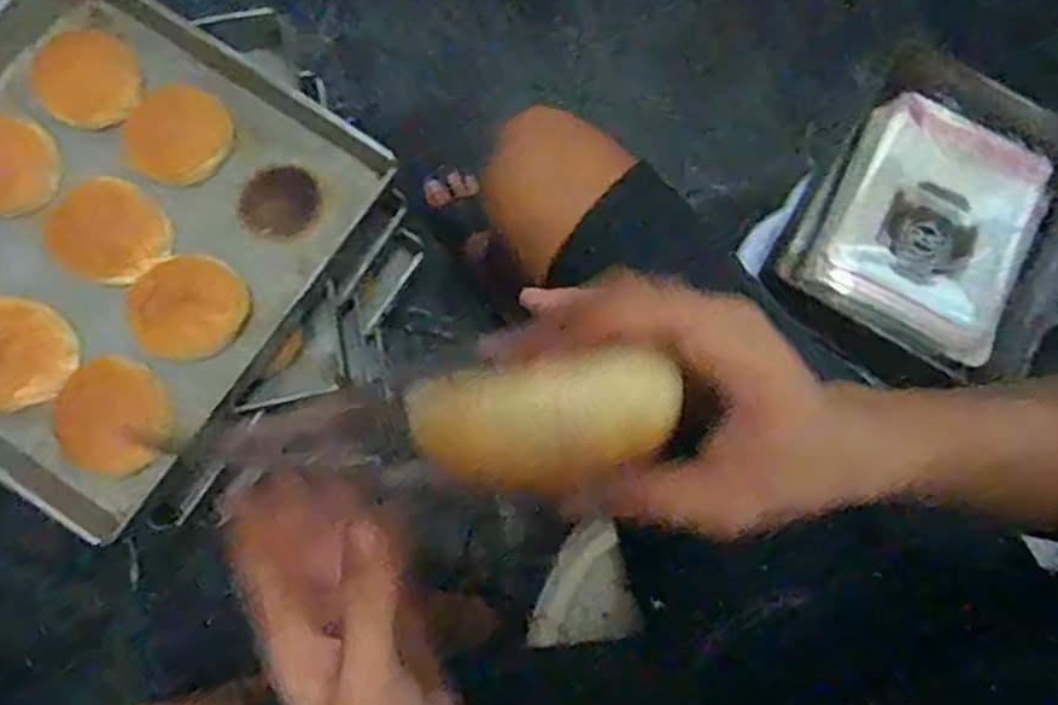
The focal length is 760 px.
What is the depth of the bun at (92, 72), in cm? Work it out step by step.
Edges: (28, 80), (142, 81)
Physical span ≈ 11.4 cm
Span in pixels = √((142 - 28)² + (81 - 80)²) = 114 px
Depth = focal length × physical span / span in pixels = 760 × 11.4 / 114 = 76.0 cm
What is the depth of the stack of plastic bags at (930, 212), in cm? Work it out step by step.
Edges: (976, 122), (871, 330)
Physical span ≈ 21.1 cm
Span in pixels = √((976 - 871)² + (330 - 122)²) = 233 px
Depth = focal length × physical span / span in pixels = 760 × 21.1 / 233 = 68.8 cm
